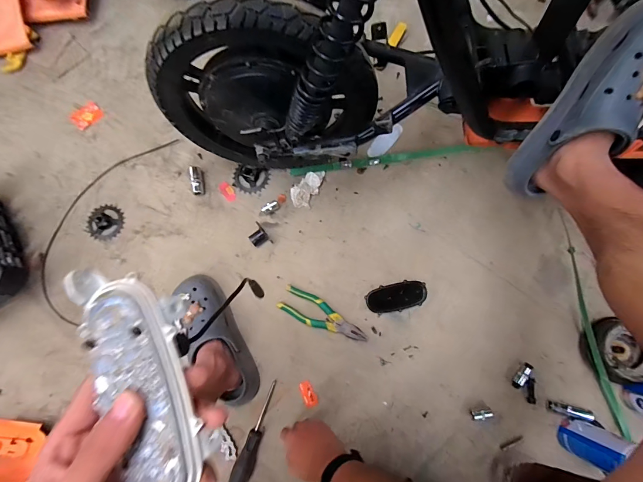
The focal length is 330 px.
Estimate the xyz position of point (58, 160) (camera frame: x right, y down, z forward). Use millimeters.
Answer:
(-649, -198, 812)

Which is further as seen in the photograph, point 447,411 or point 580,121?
point 447,411

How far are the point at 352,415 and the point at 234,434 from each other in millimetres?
240

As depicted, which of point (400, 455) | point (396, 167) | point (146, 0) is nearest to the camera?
point (400, 455)

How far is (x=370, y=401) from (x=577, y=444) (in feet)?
1.230

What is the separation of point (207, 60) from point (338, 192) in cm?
37.9

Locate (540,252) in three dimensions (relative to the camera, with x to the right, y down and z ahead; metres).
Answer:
(0.497, 0.026, 0.746)

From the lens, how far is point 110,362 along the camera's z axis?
0.606ft

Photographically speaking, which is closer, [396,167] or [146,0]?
[396,167]

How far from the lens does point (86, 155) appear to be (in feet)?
2.649

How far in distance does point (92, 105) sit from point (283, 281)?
668 mm

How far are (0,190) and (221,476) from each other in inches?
32.82

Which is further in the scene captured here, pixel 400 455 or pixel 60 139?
pixel 60 139

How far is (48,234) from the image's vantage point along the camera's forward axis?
765 millimetres

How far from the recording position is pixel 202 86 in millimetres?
544

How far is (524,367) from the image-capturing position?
0.673 meters

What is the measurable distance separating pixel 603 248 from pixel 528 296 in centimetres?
42.3

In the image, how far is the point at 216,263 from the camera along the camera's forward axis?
74.1 cm

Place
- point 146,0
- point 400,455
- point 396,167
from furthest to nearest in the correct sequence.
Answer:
point 146,0 > point 396,167 > point 400,455

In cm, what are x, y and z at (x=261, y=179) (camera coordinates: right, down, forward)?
(-14.2, -14.5, 77.8)

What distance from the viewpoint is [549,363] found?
691 millimetres

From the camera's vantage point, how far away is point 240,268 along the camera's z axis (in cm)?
73.5

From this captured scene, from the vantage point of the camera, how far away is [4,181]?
2.592 ft
